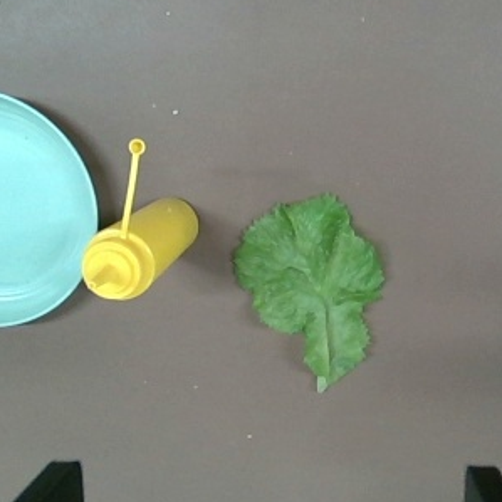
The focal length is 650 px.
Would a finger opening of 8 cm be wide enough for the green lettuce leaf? No
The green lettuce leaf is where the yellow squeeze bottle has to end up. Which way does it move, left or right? right
